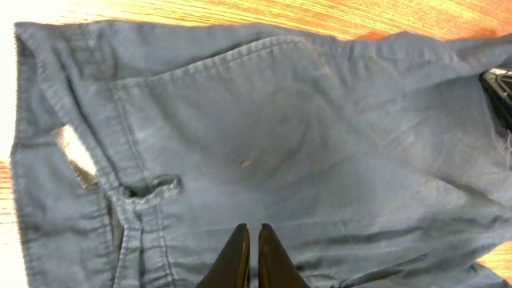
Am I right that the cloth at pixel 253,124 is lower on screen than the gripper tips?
no
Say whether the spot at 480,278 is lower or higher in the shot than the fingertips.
lower
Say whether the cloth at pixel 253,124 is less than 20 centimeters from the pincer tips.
yes
